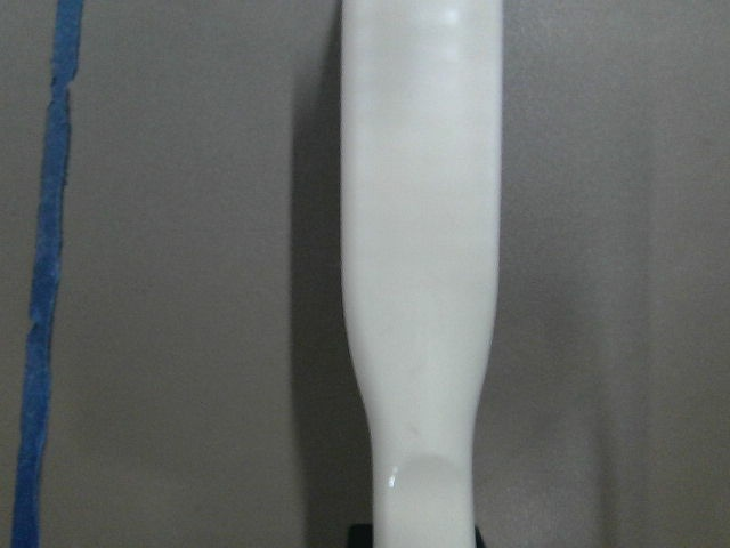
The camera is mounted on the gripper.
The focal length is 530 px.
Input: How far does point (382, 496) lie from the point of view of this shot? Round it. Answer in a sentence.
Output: The range from the camera to point (382, 496) is 12 cm.
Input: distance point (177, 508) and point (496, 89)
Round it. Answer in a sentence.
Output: Point (177, 508) and point (496, 89) are 17 cm apart.
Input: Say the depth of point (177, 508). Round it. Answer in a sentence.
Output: The camera is separated from point (177, 508) by 18 cm.
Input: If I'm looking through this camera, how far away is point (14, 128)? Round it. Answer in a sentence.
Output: Point (14, 128) is at a depth of 19 cm.
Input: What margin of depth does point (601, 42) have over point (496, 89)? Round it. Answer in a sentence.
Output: From the camera, point (601, 42) is more distant than point (496, 89) by 6 cm.
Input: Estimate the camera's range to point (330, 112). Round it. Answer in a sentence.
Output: In camera coordinates, point (330, 112) has a depth of 19 cm.
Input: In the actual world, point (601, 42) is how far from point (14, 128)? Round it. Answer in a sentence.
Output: Between point (601, 42) and point (14, 128), the distance is 21 cm.
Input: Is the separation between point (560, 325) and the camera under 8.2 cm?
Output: No.
